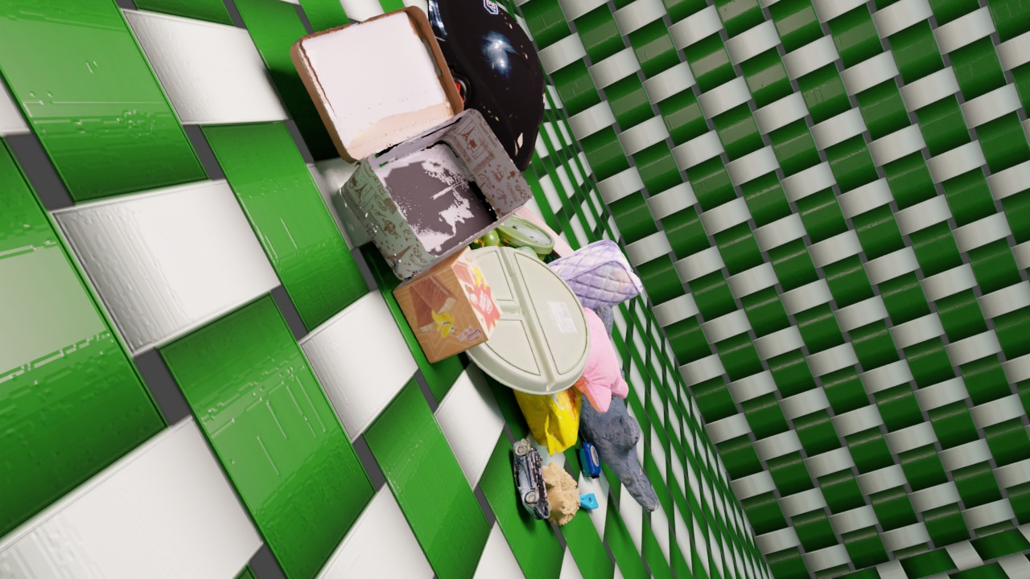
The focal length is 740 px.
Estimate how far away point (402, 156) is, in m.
0.763
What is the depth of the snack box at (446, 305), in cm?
84.7
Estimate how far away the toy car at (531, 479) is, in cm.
92.5
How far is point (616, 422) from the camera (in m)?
1.229
